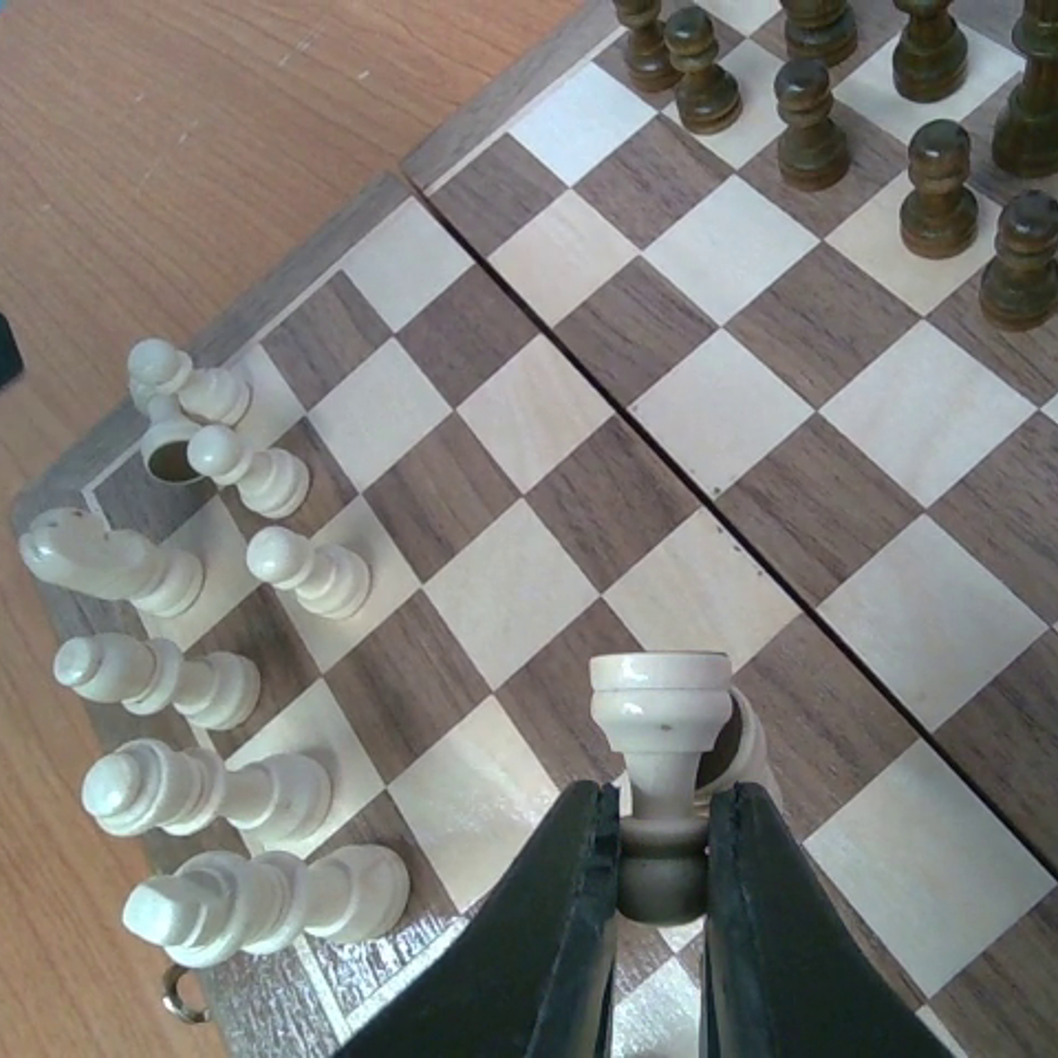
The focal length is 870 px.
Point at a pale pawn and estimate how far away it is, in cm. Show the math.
Location: (270, 474)
Edges: (188, 446), (305, 496)
Size in pixels = sqrt((305 - 188)^2 + (496 - 446)^2) = 127 px
True size ≈ 2.9 cm
Depth = focal length * true size / size in pixels = 870 * 2.9 / 127 = 19.9 cm
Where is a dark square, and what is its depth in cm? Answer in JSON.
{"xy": [1043, 512], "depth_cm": 15.8}
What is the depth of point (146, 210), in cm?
30.6
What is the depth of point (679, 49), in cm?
19.3
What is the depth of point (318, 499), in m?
0.206
